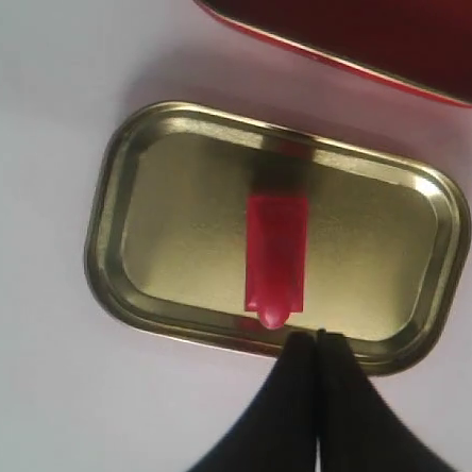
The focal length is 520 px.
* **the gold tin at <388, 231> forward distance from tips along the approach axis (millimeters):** 89
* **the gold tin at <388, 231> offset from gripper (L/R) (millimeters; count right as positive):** 30
